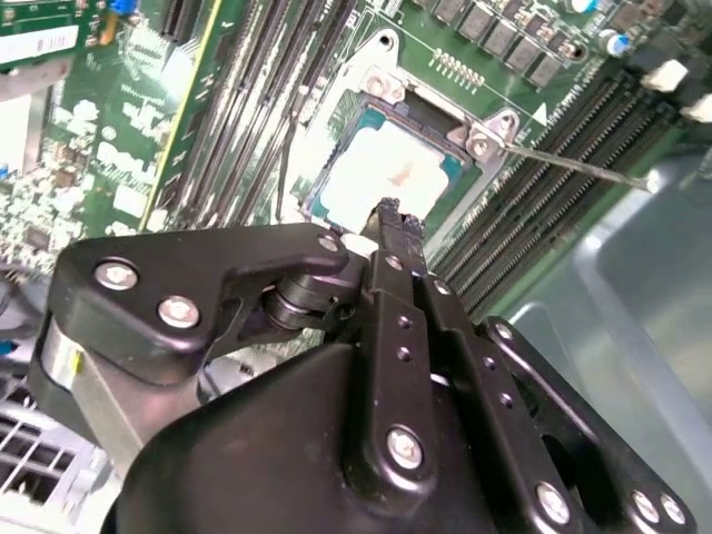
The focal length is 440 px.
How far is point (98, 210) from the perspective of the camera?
0.206 metres

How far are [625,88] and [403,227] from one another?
96 millimetres

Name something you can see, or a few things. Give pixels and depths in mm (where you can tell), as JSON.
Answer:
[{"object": "cpu", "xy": [384, 179], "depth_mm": 181}, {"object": "thin wire lever", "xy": [579, 166]}]

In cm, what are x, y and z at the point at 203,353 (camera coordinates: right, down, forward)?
(-2.4, 1.4, 7.0)

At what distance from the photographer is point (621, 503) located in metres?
0.078

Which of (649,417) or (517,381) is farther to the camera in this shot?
(649,417)

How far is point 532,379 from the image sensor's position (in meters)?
0.105

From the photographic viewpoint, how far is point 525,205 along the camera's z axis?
19.1cm

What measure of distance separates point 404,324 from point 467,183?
0.366 ft

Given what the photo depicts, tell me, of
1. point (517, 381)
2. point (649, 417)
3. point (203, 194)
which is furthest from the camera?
point (203, 194)

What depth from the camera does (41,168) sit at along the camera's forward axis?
19.5cm

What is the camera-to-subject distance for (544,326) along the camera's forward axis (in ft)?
0.653

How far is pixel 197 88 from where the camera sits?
0.147 meters

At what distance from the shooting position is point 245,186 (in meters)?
0.192

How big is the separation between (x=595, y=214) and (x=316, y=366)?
6.49 inches

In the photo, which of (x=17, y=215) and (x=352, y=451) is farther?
(x=17, y=215)

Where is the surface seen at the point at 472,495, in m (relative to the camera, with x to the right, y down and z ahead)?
(0.019, 0.036, 0.069)

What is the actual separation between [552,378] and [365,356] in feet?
0.179
